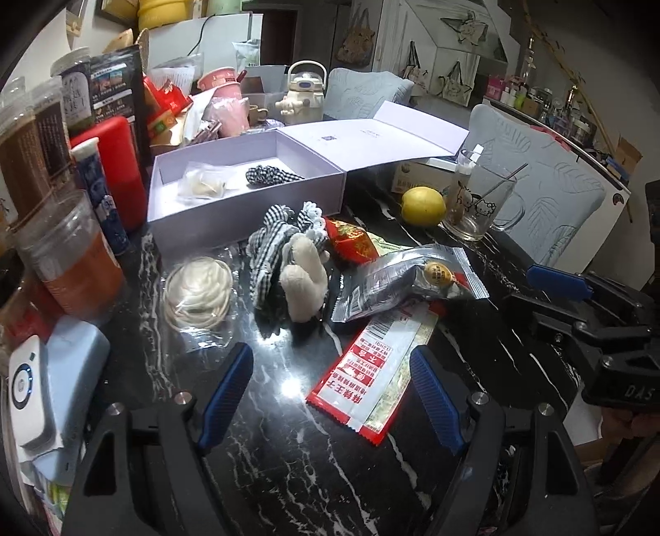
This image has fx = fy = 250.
Answer this for the image: the open lavender box at (248,206) closer to the camera than point (286,106)?
Answer:
yes
How far does the camera sit from point (475,92)? I need it in cm.
Answer:
about 176.1 cm
How far off is point (203,374) from whoever took this picture? I need it in cm.
Answer:
about 16.3 cm
Can you tell me which is farther away, point (361,468) or point (115,255)?
Answer:
point (115,255)
Tell me the distance from the viewpoint to point (158,156). I need it in cm.
Answer:
about 30.6 cm
Estimate how far from the lens point (405,352) is. I need it in cm.
Answer:
about 18.4 cm
I'm wondering how far the open lavender box at (248,206) is from point (475,92). I need it in cm.
Answer:
about 289.7 cm
